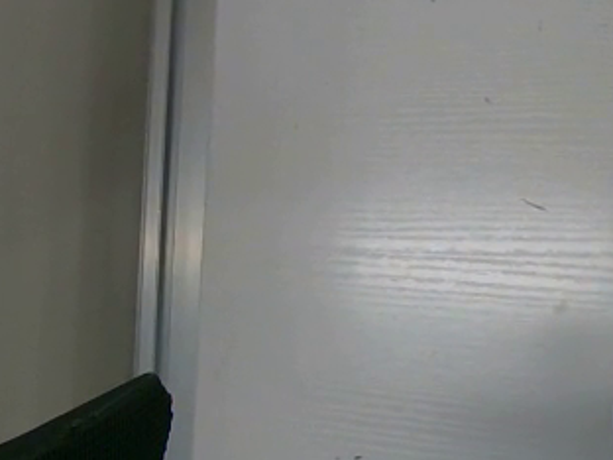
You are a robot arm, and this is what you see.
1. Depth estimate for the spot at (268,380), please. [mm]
408 millimeters
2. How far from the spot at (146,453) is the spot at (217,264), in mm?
287 millimeters
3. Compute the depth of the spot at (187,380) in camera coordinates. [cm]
43.2 centimeters
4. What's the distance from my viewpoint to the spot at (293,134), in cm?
41.8 centimeters
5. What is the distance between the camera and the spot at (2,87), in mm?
488 millimeters
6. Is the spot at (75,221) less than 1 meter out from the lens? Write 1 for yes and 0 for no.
1
